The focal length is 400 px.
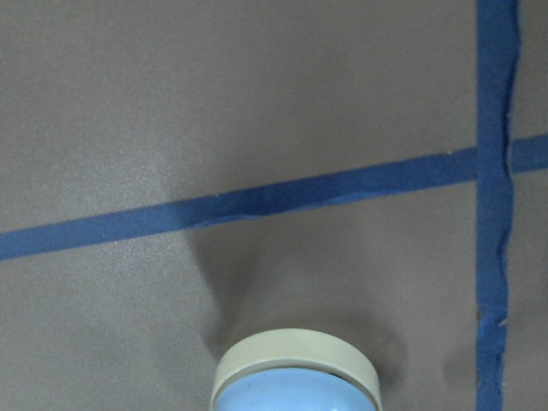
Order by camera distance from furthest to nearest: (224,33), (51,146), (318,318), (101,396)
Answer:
(101,396)
(318,318)
(51,146)
(224,33)

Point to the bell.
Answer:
[294,378]

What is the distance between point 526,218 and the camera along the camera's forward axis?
13.1 centimetres

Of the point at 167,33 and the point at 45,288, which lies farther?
the point at 45,288

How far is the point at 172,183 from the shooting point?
0.436ft

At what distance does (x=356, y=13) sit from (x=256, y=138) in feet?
0.14

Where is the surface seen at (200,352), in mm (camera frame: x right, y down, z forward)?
(-31, 61, 168)

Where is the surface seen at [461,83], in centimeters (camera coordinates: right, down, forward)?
(5.2, -3.5, 11.1)

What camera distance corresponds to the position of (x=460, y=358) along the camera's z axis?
0.16 metres

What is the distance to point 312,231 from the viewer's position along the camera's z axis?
138 mm

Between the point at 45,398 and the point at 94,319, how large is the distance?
0.06 metres

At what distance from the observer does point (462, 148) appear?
121 millimetres

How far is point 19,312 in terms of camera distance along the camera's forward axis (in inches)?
6.48

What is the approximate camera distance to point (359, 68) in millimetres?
110

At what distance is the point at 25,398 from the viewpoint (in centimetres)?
18.9

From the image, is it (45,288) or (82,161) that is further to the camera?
(45,288)

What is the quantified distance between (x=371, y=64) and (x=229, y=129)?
4.5cm

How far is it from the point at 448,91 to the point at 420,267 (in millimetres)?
62
